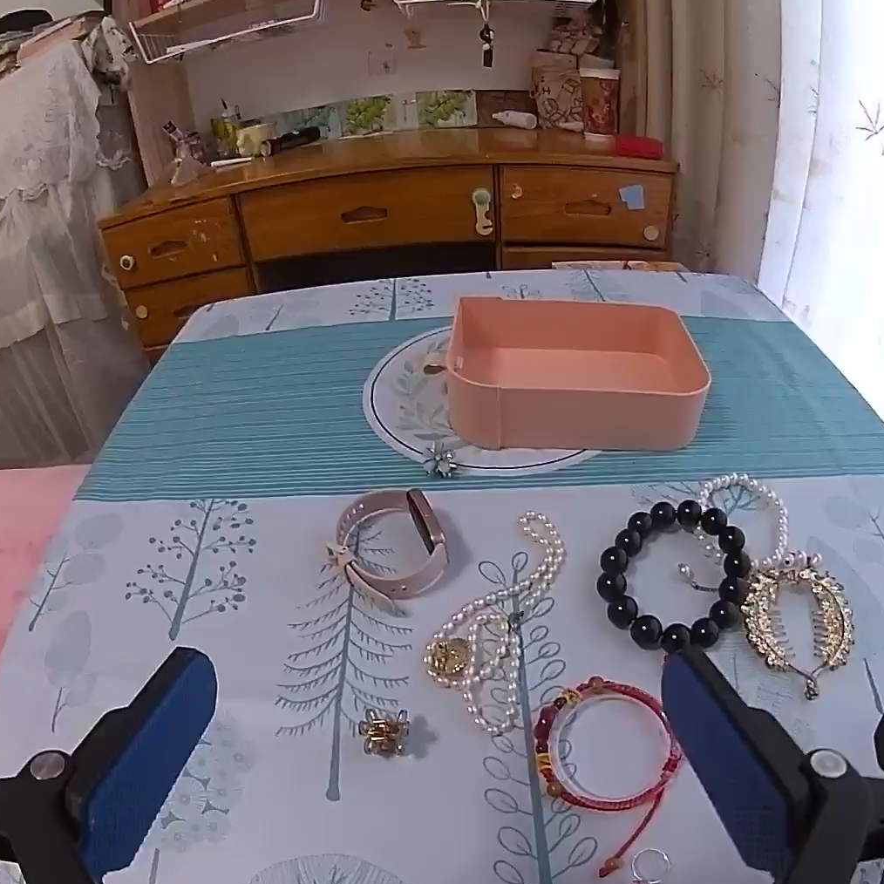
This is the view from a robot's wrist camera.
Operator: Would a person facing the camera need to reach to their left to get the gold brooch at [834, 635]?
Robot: Yes
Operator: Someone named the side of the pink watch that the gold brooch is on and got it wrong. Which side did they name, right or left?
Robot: Left
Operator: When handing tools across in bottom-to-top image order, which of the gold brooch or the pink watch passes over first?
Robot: The gold brooch
